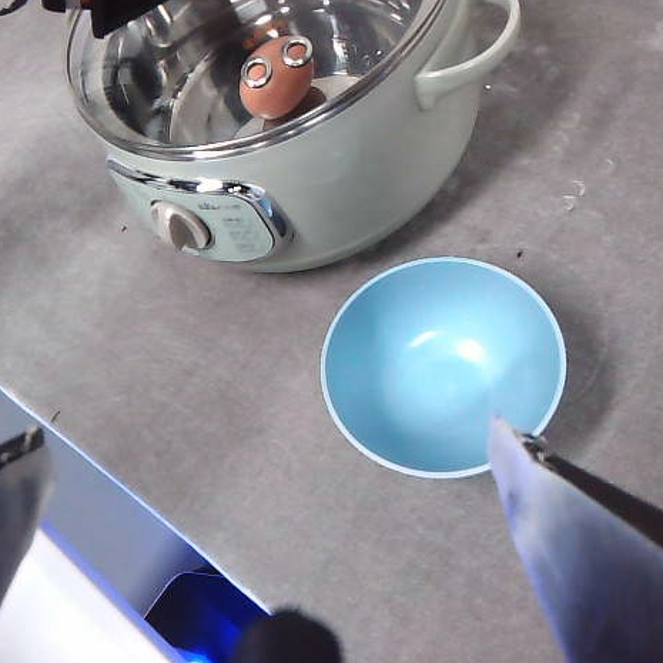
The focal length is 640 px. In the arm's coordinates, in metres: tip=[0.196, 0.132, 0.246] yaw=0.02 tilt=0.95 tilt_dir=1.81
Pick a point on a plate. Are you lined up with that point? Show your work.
Plate: at (444, 358)
Spot straight below the gripper: (404, 605)
Gap right in the image: about 0.037 m
Gap up in the image: about 0.128 m
Image right, in the arm's axes = (cos(yaw), sin(yaw)) = (cos(0.02), sin(0.02)) = (1.000, 0.020)
Image up, in the arm's axes = (-sin(yaw), cos(yaw)) = (-0.020, 1.000)
Move = gap right * image right + gap up * image up = 0.037 * (1.000, 0.020) + 0.128 * (-0.020, 1.000) = (0.034, 0.129) m
Goal = tip + move = (0.196, 0.132) + (0.034, 0.129) = (0.230, 0.261) m
Length of the move = sqrt(0.034^2 + 0.129^2) = 0.133 m
Lined up (within 0.02 m)? 0.133 >= 0.02, so no
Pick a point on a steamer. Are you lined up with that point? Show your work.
Steamer: at (294, 168)
Spot straight below the gripper: (404, 605)
Gap right in the image: about -0.025 m
Gap up in the image: about 0.194 m
Image right, in the arm's axes = (cos(yaw), sin(yaw)) = (cos(0.02), sin(0.02)) = (1.000, 0.020)
Image up, in the arm's axes = (-sin(yaw), cos(yaw)) = (-0.020, 1.000)
Move = gap right * image right + gap up * image up = -0.025 * (1.000, 0.020) + 0.194 * (-0.020, 1.000) = (-0.029, 0.194) m
Goal = tip + move = (0.196, 0.132) + (-0.029, 0.194) = (0.167, 0.326) m
Length of the move = sqrt((-0.029)^2 + 0.194^2) = 0.196 m
Lined up (within 0.02 m)? 0.196 >= 0.02, so no
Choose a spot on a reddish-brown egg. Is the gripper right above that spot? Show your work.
Reddish-brown egg: at (275, 86)
Spot straight below the gripper: (404, 605)
Gap right in the image: about -0.044 m
Gap up in the image: about 0.299 m
Image right, in the arm's axes = (cos(yaw), sin(yaw)) = (cos(0.02), sin(0.02)) = (1.000, 0.020)
Image up, in the arm's axes = (-sin(yaw), cos(yaw)) = (-0.020, 1.000)
Move = gap right * image right + gap up * image up = -0.044 * (1.000, 0.020) + 0.299 * (-0.020, 1.000) = (-0.050, 0.298) m
Goal = tip + move = (0.196, 0.132) + (-0.050, 0.298) = (0.146, 0.430) m
Length of the move = sqrt((-0.050)^2 + 0.298^2) = 0.302 m
Lined up (within 0.02 m)? 0.302 >= 0.02, so no
